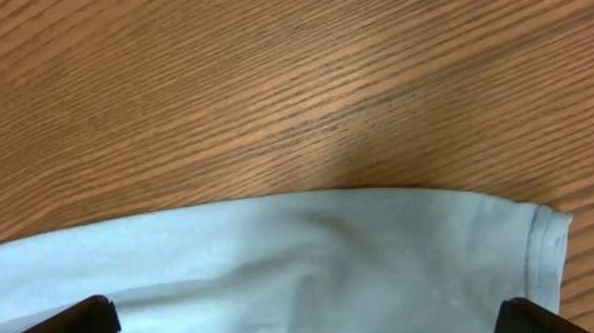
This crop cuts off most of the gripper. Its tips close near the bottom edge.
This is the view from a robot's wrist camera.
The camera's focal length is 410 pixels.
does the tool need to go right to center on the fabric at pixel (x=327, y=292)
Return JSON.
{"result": true}
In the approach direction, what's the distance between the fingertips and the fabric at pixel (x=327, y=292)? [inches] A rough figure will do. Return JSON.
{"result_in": 4}
